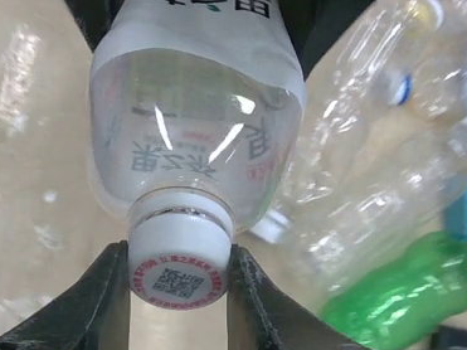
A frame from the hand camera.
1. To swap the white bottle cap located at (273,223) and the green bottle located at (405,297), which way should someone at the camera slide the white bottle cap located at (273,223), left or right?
right
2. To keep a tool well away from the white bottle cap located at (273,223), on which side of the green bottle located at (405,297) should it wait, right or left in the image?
right
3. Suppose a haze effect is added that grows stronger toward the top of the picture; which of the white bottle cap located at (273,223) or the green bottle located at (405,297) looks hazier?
the white bottle cap
